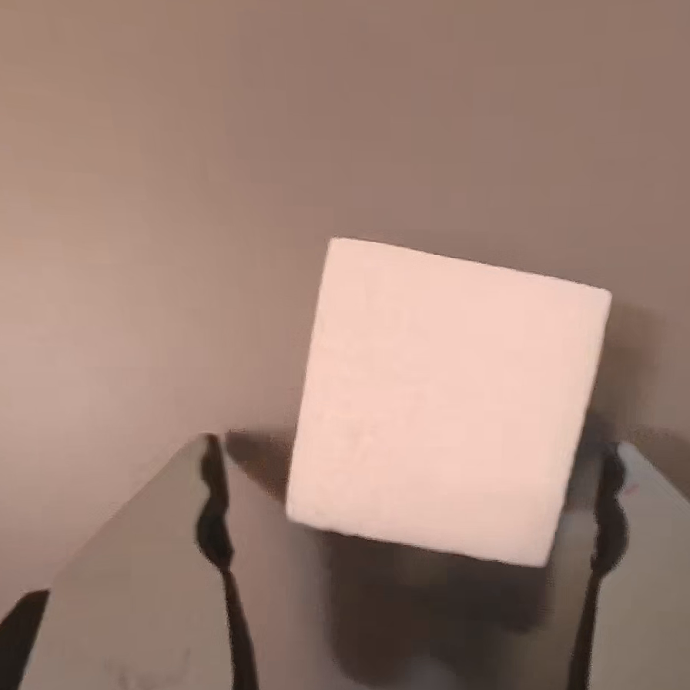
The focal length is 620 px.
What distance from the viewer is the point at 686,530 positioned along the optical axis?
0.09m

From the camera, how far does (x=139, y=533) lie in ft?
0.33

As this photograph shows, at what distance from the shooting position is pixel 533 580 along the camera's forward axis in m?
0.15

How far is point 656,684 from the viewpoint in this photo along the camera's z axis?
6.3cm

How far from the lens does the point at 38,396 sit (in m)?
0.16

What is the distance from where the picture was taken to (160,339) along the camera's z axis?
0.529ft

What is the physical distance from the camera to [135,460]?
161 mm
